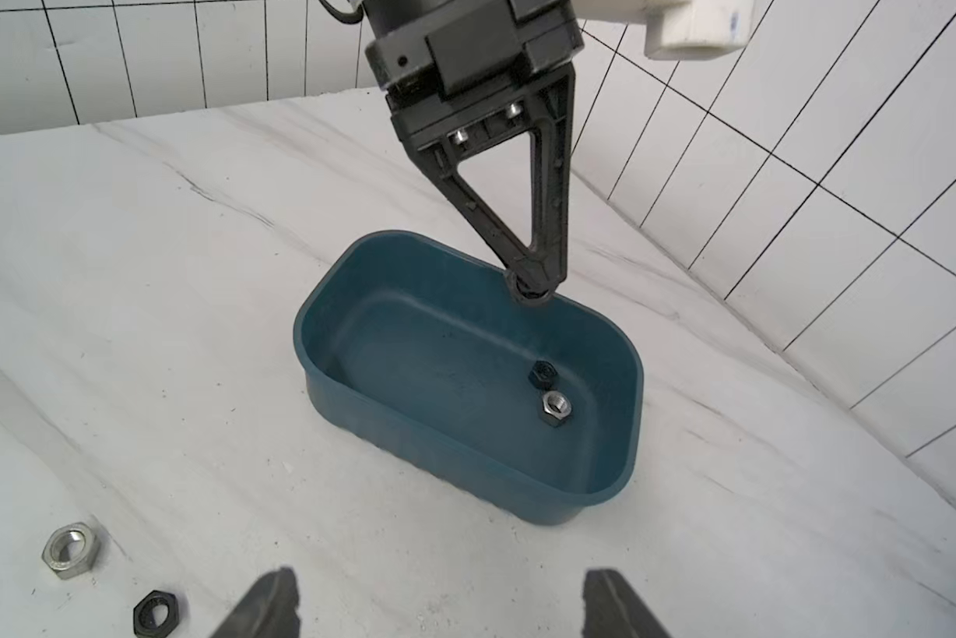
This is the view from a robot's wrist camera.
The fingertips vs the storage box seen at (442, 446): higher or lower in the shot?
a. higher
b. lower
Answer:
b. lower
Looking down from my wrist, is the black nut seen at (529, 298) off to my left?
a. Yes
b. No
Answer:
b. No
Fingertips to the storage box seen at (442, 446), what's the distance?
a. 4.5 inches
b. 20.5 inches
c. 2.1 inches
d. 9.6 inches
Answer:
d. 9.6 inches
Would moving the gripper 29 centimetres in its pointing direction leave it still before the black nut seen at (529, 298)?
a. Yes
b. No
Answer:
b. No
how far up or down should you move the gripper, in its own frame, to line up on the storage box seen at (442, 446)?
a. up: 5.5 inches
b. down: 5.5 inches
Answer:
b. down: 5.5 inches
